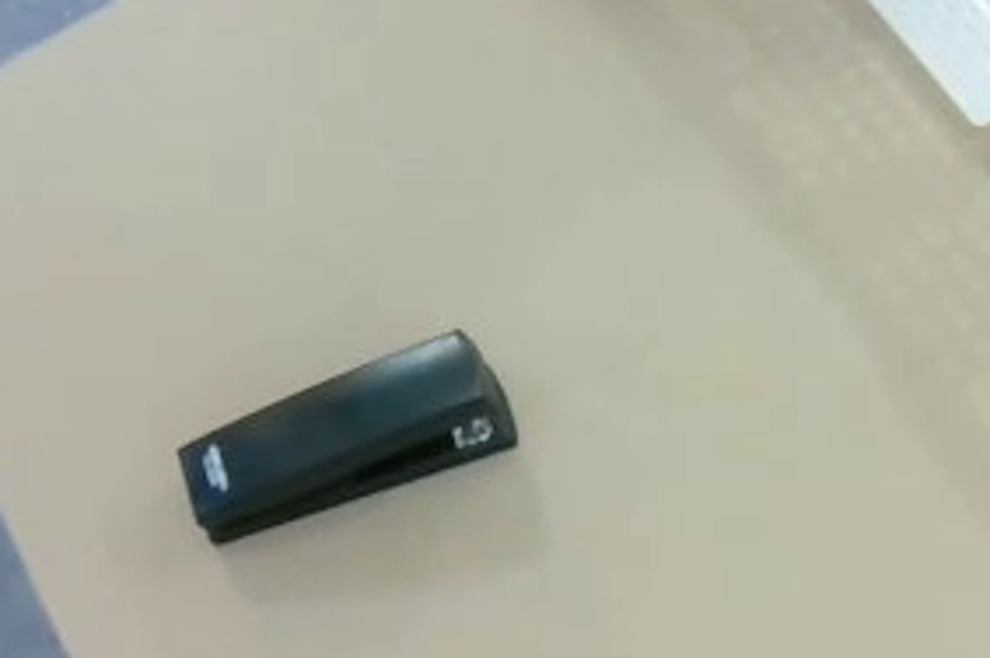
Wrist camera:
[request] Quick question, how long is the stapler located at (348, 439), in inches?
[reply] 4.5 inches
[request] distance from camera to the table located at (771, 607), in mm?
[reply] 450 millimeters
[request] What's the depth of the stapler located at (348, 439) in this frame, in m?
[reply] 0.431 meters
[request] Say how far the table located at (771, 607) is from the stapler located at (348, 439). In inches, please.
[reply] 6.4 inches
